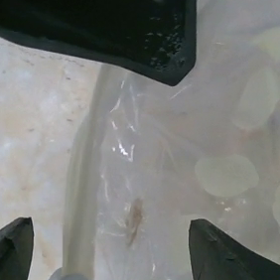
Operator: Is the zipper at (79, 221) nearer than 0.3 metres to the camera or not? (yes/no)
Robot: yes
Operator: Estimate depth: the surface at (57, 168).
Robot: 24.8 centimetres or so.
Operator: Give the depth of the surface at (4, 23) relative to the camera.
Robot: 9.1 centimetres.
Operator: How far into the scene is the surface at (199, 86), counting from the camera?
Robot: Somewhere near 24.3 centimetres.
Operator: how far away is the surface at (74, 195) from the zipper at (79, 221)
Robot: Close to 1.7 centimetres.
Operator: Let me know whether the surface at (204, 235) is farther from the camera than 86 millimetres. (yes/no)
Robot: yes
